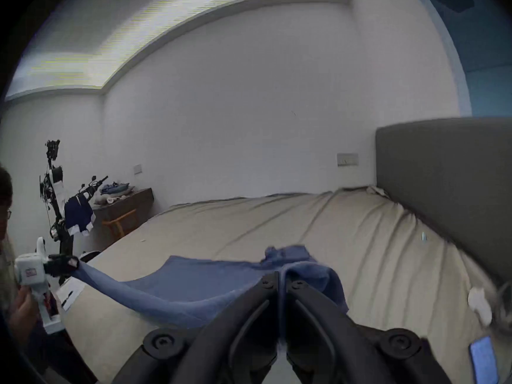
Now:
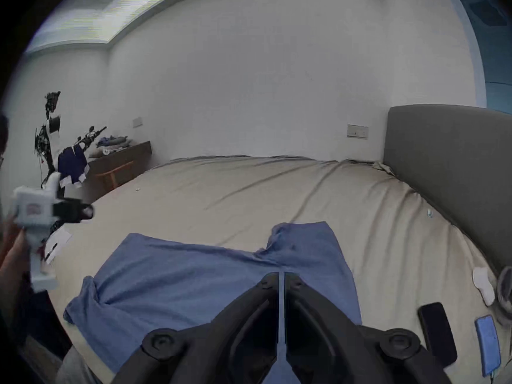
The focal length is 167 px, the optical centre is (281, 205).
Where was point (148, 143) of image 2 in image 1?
[149, 190]
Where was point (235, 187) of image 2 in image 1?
[233, 236]
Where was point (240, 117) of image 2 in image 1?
[233, 160]
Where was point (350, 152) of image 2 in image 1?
[343, 181]
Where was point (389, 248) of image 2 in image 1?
[377, 287]
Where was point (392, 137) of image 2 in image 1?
[382, 158]
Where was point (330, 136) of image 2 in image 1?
[322, 168]
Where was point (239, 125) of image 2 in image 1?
[234, 169]
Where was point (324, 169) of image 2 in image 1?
[320, 202]
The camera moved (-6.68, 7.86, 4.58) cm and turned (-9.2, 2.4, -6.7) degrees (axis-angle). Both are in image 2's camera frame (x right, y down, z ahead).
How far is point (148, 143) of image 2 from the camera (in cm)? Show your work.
In image 1: (149, 190)
Lens distortion: too large to triangulate
Estimated depth ≈ 133.9 cm
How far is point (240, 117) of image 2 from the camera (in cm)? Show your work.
In image 1: (233, 160)
Lens distortion: too large to triangulate
Estimated depth ≈ 121.3 cm
